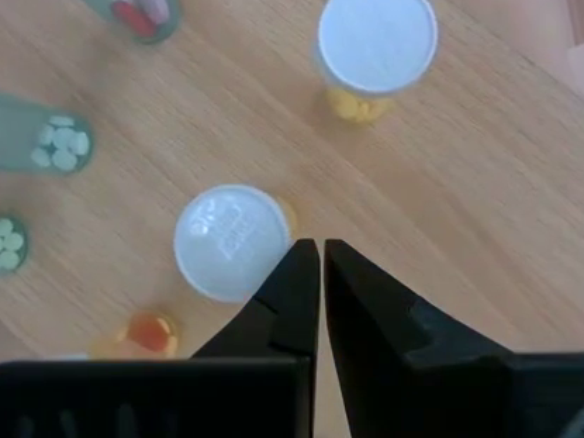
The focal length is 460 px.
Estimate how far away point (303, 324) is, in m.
0.066
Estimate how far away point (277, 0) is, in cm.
16.3
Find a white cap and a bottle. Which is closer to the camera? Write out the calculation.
White cap: at (234, 233), depth ≈ 10.0 cm
Bottle: at (4, 134), depth ≈ 12.5 cm
Compare the depths: 10.0 < 12.5
Closer: white cap
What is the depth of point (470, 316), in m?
0.154
